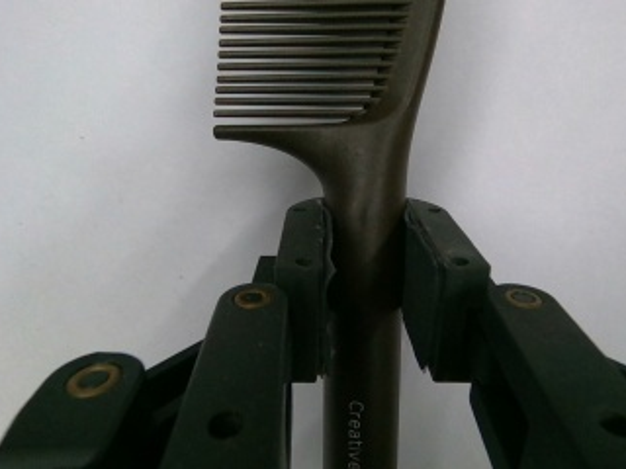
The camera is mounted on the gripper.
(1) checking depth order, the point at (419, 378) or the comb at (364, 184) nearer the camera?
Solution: The comb at (364, 184).
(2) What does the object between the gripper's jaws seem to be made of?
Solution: Plastic
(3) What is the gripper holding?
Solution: A dark comb
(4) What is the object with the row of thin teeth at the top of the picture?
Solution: A comb
